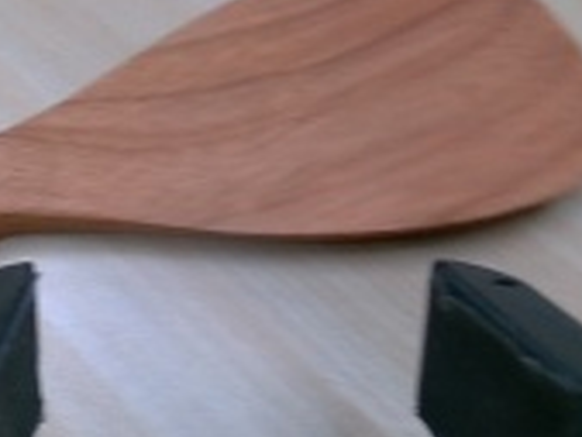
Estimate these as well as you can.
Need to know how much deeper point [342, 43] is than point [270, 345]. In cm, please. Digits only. 3.6
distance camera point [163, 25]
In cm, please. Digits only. 17.7
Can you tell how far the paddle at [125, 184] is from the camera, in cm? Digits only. 14.3
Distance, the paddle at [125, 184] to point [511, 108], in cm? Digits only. 8.0
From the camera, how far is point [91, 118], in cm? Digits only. 15.4
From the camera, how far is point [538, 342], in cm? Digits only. 8.1
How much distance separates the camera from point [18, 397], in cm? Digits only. 8.0
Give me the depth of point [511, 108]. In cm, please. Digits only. 16.4
